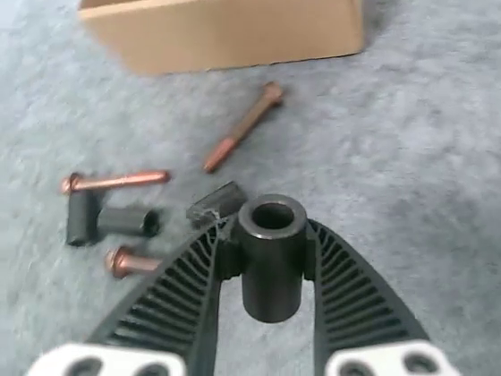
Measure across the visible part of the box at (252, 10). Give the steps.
True size ≈ 18.8 cm
Endpoints: (79, 10), (362, 10)
Size in pixels = 362 - 79 = 283 px
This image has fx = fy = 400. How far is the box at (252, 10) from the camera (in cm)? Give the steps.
Depth = focal length × true size / size in pixels = 400 × 18.8 / 283 = 26.6 cm
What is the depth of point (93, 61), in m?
0.35
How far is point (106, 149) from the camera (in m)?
0.30
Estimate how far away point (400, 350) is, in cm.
7.6
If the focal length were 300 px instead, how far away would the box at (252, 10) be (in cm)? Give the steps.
Depth = focal length × true size / size in pixels = 300 × 18.8 / 283 = 19.9 cm
